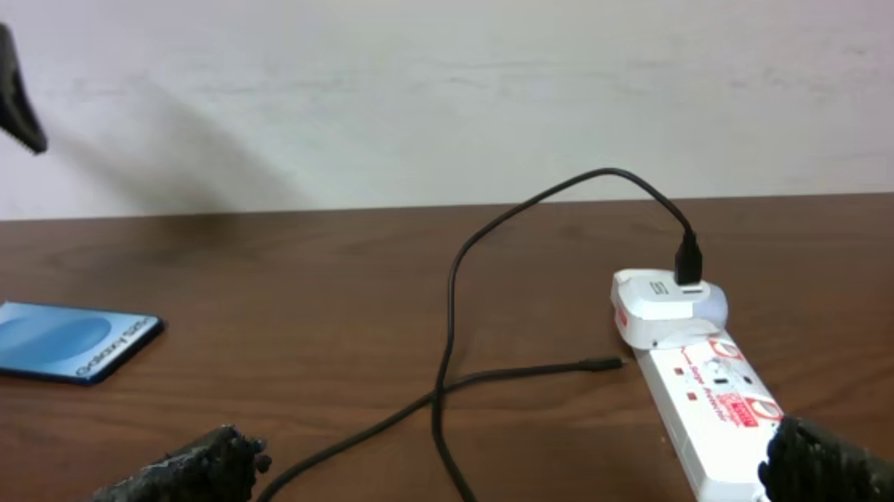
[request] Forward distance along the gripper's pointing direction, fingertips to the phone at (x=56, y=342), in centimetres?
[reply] 26.2
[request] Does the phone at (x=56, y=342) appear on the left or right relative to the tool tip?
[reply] left
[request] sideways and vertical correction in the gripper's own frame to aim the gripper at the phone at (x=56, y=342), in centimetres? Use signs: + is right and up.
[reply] -33.5, -13.0
